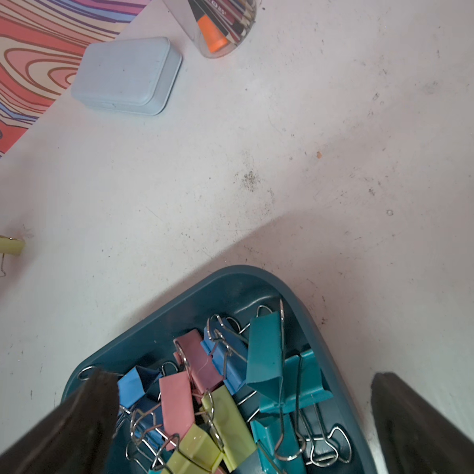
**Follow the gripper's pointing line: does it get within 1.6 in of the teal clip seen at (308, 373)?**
no

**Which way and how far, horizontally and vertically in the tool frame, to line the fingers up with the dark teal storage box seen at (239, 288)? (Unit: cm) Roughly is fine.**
Move the gripper 1 cm left and 4 cm down.

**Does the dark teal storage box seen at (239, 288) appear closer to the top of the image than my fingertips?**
Yes.

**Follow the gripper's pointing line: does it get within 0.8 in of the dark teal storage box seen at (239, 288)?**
no

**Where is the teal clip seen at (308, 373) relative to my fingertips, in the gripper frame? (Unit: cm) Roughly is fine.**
The hand-frame displacement from the fingertips to the teal clip seen at (308, 373) is 4 cm right, 8 cm down and 7 cm forward.

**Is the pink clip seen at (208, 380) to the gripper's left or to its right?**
I'd say left.

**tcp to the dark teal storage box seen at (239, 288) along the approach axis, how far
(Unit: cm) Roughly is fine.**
Looks like 11 cm.

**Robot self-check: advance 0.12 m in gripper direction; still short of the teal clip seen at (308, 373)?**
no

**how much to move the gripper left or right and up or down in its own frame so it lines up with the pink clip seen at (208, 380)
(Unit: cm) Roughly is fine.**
To center the pink clip seen at (208, 380) on the tool axis, the gripper moves 4 cm left and 12 cm down.

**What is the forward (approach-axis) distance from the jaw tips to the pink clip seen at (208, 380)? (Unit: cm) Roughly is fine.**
About 9 cm along the axis.

